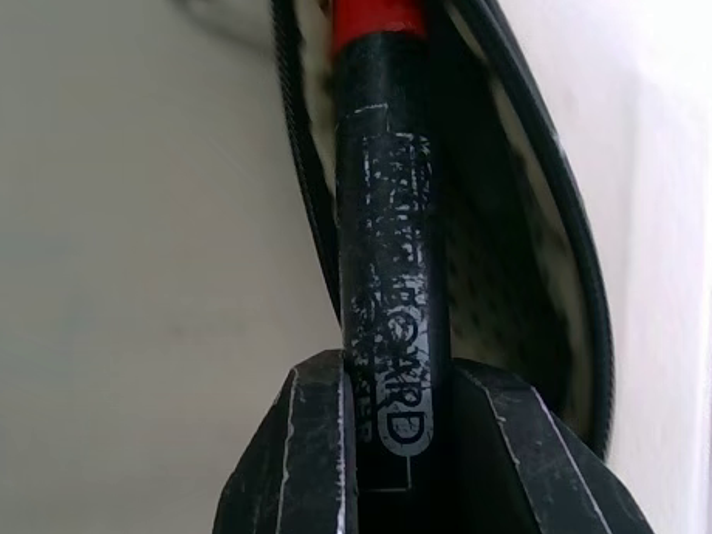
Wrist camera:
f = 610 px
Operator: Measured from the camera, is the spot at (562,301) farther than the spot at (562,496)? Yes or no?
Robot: yes
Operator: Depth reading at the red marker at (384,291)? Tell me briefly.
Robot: Close to 9.4 cm.
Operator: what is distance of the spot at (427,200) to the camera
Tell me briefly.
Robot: I'd say 10.1 cm.
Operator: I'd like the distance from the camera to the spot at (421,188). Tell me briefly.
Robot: The spot at (421,188) sits about 10.1 cm away.
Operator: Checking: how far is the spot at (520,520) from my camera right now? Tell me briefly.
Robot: I'd estimate 6.0 cm.
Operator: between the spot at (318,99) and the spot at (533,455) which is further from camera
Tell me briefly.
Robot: I think the spot at (318,99).
